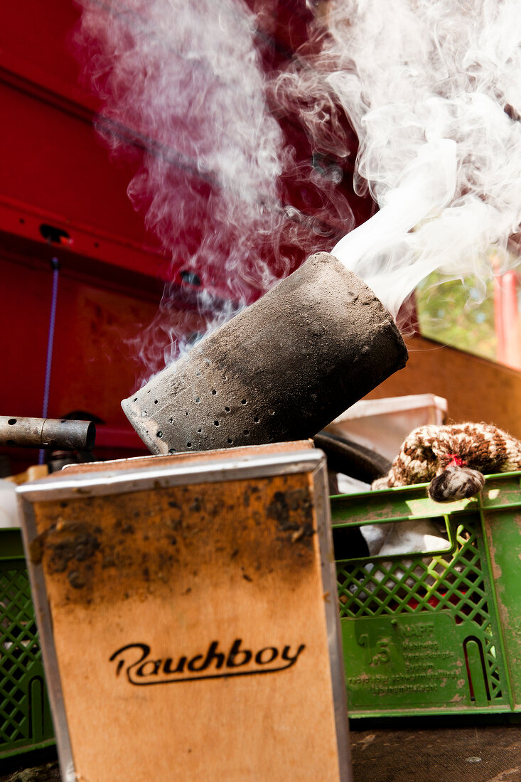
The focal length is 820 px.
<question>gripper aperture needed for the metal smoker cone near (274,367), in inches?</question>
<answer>I'd estimate 3.9 in.</answer>
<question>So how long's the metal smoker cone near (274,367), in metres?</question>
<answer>I'd put the metal smoker cone near (274,367) at 0.191 m.</answer>
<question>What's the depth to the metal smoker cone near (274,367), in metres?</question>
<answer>The depth is 0.560 m.</answer>
